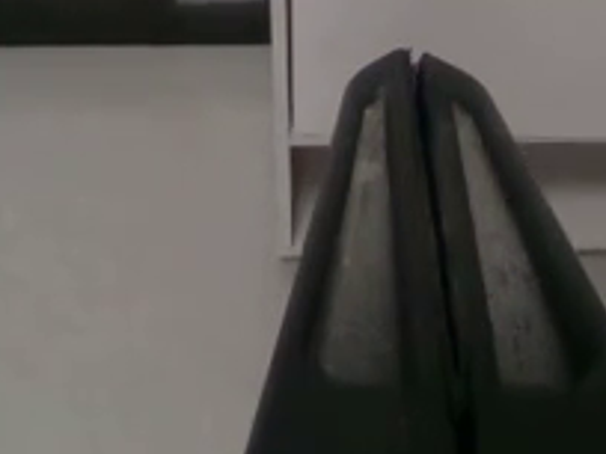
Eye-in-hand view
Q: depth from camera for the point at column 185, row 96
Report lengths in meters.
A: The point at column 185, row 96 sits about 0.997 m away.
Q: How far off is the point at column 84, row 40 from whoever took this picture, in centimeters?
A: It's roughly 103.4 cm from the lens.
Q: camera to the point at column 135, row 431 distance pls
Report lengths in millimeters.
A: Roughly 792 mm.
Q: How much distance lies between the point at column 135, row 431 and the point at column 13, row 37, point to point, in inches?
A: Around 18.5 in, point to point.
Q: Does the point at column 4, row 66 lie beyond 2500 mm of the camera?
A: No
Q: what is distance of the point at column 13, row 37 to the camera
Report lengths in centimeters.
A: It's 103.1 cm away.
